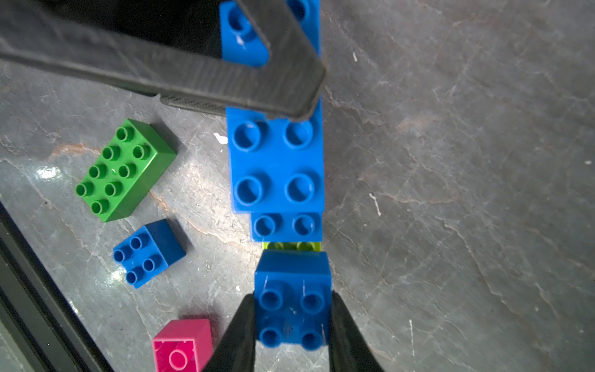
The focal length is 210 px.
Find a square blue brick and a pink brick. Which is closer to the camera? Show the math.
Square blue brick: pixel (298, 226), depth ≈ 7.9 cm
Pink brick: pixel (182, 344), depth ≈ 14.5 cm
Depths: 7.9 < 14.5
Answer: square blue brick
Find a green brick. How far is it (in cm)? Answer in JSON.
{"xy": [137, 155], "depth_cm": 13.9}
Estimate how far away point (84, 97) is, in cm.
16.4
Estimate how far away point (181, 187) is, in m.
0.158
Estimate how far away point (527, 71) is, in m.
0.125
